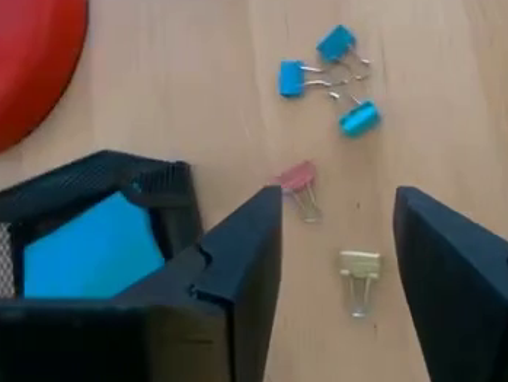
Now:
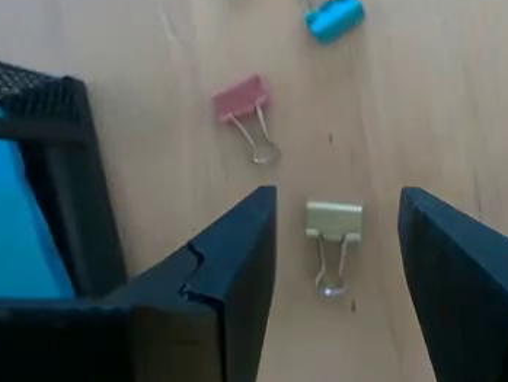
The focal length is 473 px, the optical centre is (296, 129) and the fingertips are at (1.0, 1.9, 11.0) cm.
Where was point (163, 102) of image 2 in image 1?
[243, 179]
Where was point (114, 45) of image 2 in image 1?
[209, 139]
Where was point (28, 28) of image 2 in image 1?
[152, 128]
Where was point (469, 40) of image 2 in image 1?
[455, 135]
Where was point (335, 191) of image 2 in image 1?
[361, 243]
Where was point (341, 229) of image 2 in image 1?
[365, 270]
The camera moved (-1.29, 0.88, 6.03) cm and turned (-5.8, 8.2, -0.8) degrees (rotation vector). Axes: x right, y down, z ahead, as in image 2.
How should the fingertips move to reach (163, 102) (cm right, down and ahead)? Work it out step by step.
Match in image 1: (243, 179)
Lens distortion: small
Corrected for the turn = (243, 179) rotated by (5.8, -8.2, 0.8) degrees = (173, 130)
Parallax in y = 130 − 102 = 28 px
Pixels from centre = 130 − 129 = 1 px
Depth = (focal length × move down − pixels from centre × move ahead) / parallax = (473 × 0.88 − 1 × 6.03) / 28 = (416.24 − 6.03) / 28 = 410.21 / 28 = 14.7 cm
Right of the camera = (x − centre x) × depth / focal length = (163 − 296) × 14.7 / 473 = -4.1 cm
Down from the camera = (y − centre y) × depth / focal length = (102 − 129) × 14.7 / 473 = -0.8 cm
From the fingertips = (right, down, depth) − fingertips = (-4.1, -0.8, 14.7) − (1.0, 1.9, 11.0) = (-5.1, -2.7, 3.7) cm
Is that point where the fingertips would close? no
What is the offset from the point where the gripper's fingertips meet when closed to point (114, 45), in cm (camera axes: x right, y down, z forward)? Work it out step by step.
Match in image 1: (209, 139)
Lens distortion: small
Corrected for the turn = (209, 139) rotated by (5.8, -8.2, 0.8) degrees = (136, 89)
Parallax in y = 89 − 45 = 44 px
Pixels from centre = 89 − 129 = -40 px
Depth = (focal length × move down − pixels from centre × move ahead) / parallax = (473 × 0.88 − (-40) × 6.03) / 44 = (416.24 − (-241.2)) / 44 = 657.44 / 44 = 14.9 cm
Right of the camera = (x − centre x) × depth / focal length = (114 − 296) × 14.9 / 473 = -5.7 cm
Down from the camera = (y − centre y) × depth / focal length = (45 − 129) × 14.9 / 473 = -2.6 cm
From the fingertips = (right, down, depth) − fingertips = (-5.7, -2.6, 14.9) − (1.0, 1.9, 11.0) = (-6.7, -4.5, 3.9) cm
Is that point where the fingertips would close? no
